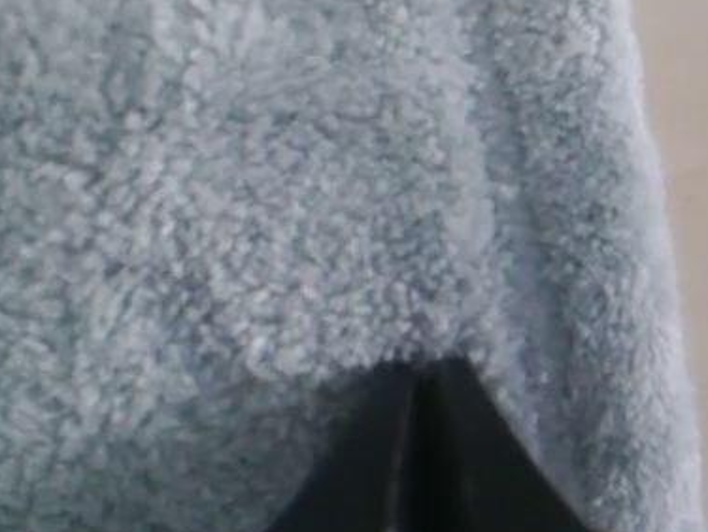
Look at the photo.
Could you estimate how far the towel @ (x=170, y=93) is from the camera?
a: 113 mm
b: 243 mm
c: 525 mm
a: 113 mm
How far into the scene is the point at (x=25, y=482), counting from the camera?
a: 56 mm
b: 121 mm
b: 121 mm
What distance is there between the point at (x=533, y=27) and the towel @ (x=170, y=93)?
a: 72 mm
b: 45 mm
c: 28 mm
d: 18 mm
b: 45 mm
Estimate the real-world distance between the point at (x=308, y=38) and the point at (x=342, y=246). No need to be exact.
26 mm
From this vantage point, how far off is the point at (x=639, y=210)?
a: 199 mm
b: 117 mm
b: 117 mm
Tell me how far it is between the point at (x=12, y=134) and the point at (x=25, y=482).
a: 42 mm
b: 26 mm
a: 42 mm
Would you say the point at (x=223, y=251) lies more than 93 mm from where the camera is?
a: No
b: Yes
b: Yes
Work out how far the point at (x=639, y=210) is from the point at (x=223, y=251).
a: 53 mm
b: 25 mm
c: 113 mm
a: 53 mm
